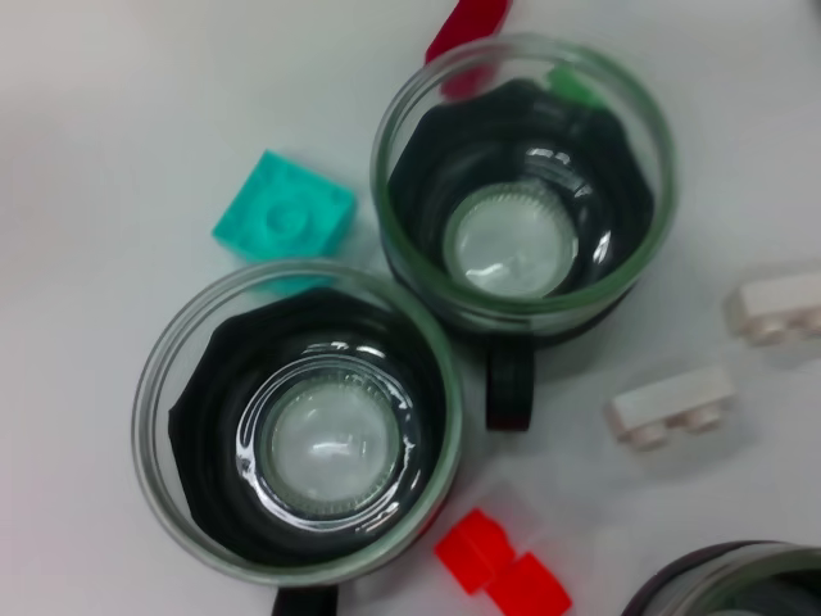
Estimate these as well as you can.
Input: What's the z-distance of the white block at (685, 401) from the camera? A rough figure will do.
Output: Approximately 0.21 meters.
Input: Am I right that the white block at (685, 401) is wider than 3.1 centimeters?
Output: Nope.
